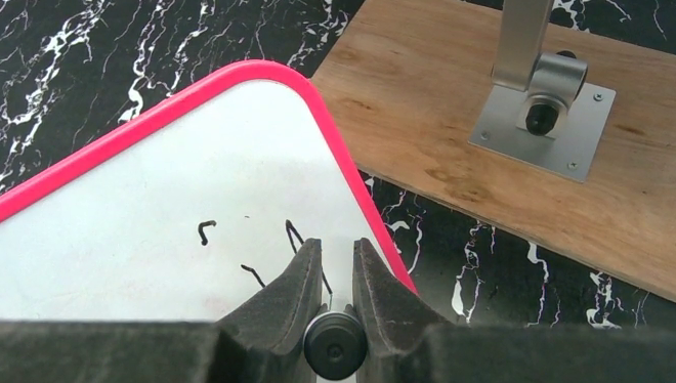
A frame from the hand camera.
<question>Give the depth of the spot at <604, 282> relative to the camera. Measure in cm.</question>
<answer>About 33.5 cm.</answer>
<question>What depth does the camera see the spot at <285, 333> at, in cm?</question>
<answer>About 7.4 cm.</answer>
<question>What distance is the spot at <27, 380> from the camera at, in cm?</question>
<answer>About 3.1 cm.</answer>
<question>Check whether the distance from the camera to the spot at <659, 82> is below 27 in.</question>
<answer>Yep.</answer>
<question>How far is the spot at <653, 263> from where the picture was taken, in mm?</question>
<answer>About 324 mm.</answer>
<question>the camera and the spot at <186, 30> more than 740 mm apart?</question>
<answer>Nope.</answer>
